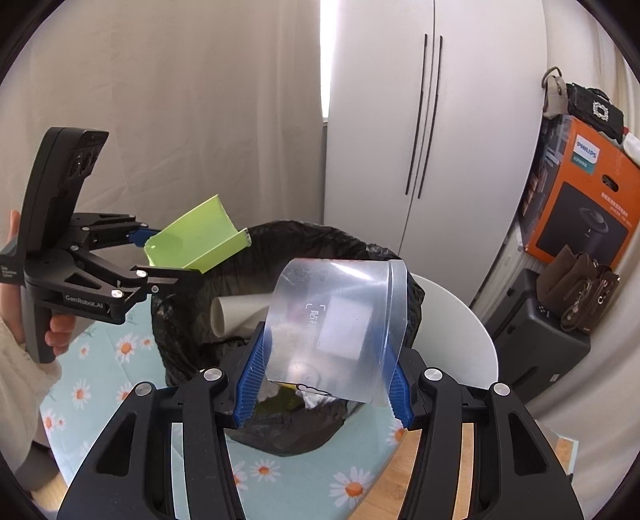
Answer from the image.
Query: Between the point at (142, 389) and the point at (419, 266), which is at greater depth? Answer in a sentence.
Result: Measured from the camera, the farther of the point at (142, 389) and the point at (419, 266) is the point at (419, 266).
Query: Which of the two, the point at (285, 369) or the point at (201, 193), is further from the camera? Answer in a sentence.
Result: Between the point at (201, 193) and the point at (285, 369), the one that lies farther from the camera is the point at (201, 193).
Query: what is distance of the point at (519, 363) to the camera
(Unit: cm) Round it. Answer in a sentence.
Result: The camera sees the point at (519, 363) at a depth of 60 centimeters.
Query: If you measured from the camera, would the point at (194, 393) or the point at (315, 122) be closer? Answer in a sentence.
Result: Of the two, the point at (194, 393) and the point at (315, 122), the one nearest the camera is the point at (194, 393).
